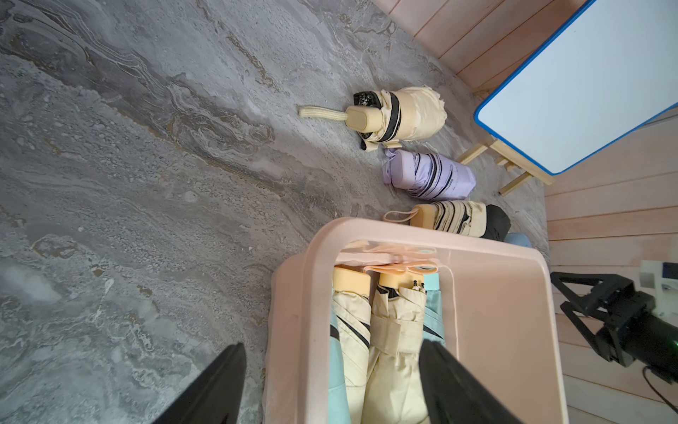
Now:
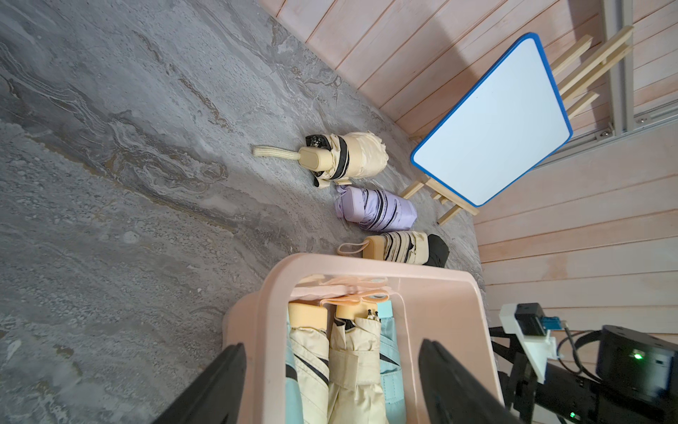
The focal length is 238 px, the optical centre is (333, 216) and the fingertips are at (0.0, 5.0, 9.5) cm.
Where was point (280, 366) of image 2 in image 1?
[325, 326]
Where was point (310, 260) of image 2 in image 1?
[355, 226]
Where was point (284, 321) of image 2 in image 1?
[329, 284]
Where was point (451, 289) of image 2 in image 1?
[511, 266]
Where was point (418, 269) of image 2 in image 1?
[472, 242]
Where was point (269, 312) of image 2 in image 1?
[314, 274]
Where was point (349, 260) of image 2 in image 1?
[396, 228]
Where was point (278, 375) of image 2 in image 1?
[323, 334]
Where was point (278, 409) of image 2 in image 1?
[322, 365]
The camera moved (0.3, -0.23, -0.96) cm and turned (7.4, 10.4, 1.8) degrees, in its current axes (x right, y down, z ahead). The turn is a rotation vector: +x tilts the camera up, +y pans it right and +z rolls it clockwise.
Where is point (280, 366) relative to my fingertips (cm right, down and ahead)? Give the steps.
In image 1: (325, 326)
Lens distortion: small
Corrected for the turn = (325, 326) rotated by (-7.4, -10.4, -1.8) degrees = (283, 370)
Parallax in y = 370 - 366 = 4 px, too small to triangulate
Depth by eye ≈ 11.2 cm
Right of the camera ≈ -2.5 cm
Down from the camera ≈ 6.6 cm
From the fingertips = (right, down, depth) - fingertips = (-2.5, 6.6, 11.2) - (0.0, 5.0, 9.5) = (-2.5, 1.6, 1.7) cm
Between the fingers? no
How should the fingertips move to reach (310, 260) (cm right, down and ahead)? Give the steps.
In image 1: (355, 226)
Lens distortion: small
Corrected for the turn = (355, 226) rotated by (-7.4, -10.4, -1.8) degrees = (312, 257)
Parallax in y = 257 - 260 = -3 px, too small to triangulate
Depth by eye ≈ 13.6 cm
Right of the camera = (x - centre x) × depth / focal length = (310 - 333) × 13.6 / 238 = -1.3 cm
Down from the camera = (y - centre y) × depth / focal length = (260 - 216) × 13.6 / 238 = 2.5 cm
From the fingertips = (right, down, depth) - fingertips = (-1.3, 2.5, 13.6) - (0.0, 5.0, 9.5) = (-1.3, -2.5, 4.1) cm
Between the fingers? no
